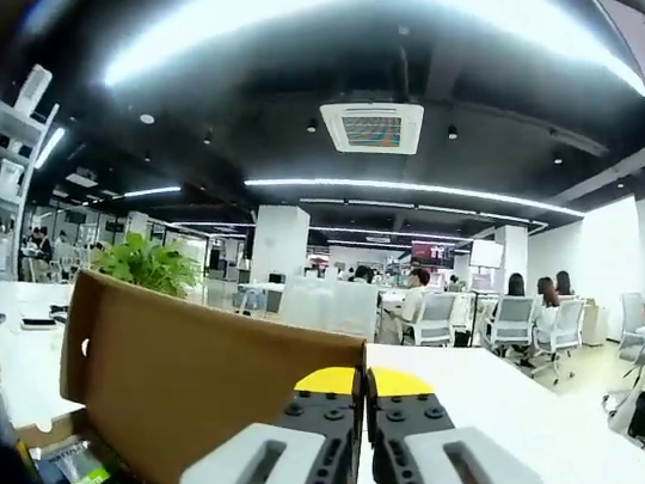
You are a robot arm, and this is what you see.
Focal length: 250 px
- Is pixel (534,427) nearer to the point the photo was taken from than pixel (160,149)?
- Yes
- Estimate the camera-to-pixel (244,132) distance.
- About 2.8 m
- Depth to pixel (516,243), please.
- About 4.3 m
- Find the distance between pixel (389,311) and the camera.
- About 2.8 m
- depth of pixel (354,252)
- About 4.5 m
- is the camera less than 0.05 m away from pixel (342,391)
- No
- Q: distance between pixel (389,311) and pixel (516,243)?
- About 3.8 m
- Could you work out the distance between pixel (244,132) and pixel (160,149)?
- About 1.6 m
